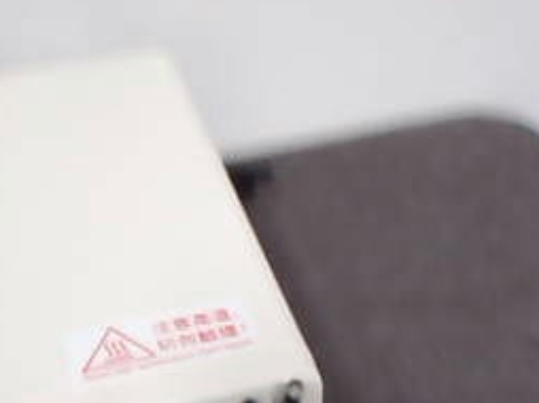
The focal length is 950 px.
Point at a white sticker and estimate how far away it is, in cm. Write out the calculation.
Pixel: (119, 346)
Edge pixels: (69, 357), (246, 320)
Size in the image = √((246 - 69)² + (357 - 320)²) = 181 px
Actual size ≈ 5.3 cm
Depth = focal length · actual size / size in the image = 950 · 5.3 / 181 = 27.8 cm
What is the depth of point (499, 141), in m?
0.740
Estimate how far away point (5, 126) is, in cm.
38.3
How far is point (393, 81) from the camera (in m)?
0.738
